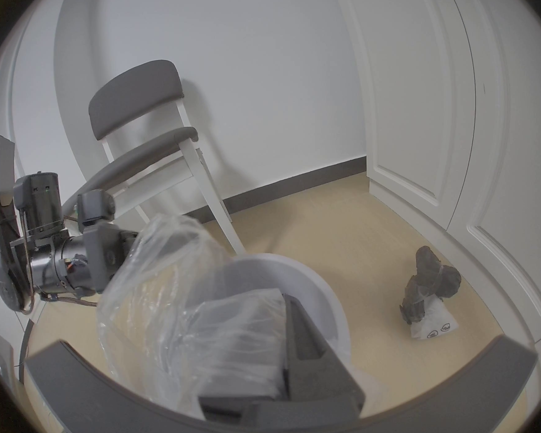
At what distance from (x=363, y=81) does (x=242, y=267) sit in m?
0.657

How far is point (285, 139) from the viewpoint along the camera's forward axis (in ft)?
2.274

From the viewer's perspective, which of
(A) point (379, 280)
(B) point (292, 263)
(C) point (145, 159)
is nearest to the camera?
(B) point (292, 263)

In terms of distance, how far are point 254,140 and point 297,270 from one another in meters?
0.648

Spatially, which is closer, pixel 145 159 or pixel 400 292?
pixel 145 159

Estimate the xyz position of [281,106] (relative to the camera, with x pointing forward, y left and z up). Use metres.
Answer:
(0.611, -0.044, 0.481)

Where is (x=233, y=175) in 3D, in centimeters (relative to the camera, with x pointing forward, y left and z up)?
(75.7, 17.9, 20.0)

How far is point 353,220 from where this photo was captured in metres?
0.555

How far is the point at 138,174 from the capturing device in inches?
10.00

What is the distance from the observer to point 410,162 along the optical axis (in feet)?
1.151

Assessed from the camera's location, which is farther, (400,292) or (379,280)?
(379,280)

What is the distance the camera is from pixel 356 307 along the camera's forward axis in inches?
12.55

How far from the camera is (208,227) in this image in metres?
0.819

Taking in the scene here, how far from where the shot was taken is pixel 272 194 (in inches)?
32.80

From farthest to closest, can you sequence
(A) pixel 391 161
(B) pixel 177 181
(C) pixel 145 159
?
(A) pixel 391 161 → (B) pixel 177 181 → (C) pixel 145 159

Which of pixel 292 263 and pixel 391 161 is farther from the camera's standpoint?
pixel 391 161

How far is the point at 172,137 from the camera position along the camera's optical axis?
0.775 feet

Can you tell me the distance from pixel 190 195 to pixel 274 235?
49.3 cm

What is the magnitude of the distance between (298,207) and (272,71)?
24.10 inches

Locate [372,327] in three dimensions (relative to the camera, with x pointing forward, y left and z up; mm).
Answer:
(267, -222, -246)

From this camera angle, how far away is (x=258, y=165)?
749mm

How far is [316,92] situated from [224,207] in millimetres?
680

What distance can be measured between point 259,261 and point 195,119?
0.683m
